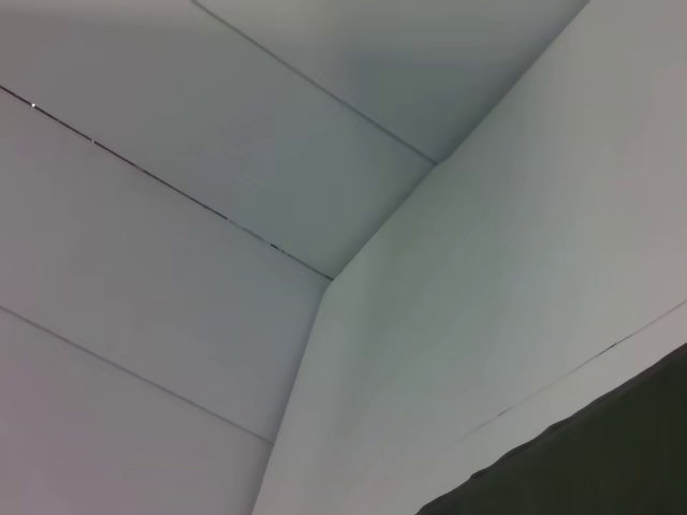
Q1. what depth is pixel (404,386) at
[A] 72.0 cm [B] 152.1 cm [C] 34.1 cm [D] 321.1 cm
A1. A

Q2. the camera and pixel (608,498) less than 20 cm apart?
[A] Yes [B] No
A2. B

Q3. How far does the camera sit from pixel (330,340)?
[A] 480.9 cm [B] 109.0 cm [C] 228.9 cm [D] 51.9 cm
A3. B

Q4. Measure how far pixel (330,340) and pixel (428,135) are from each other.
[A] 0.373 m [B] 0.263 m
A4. A

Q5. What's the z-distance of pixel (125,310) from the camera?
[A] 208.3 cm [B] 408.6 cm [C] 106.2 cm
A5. C

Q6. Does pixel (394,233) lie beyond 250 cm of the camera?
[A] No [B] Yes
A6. A

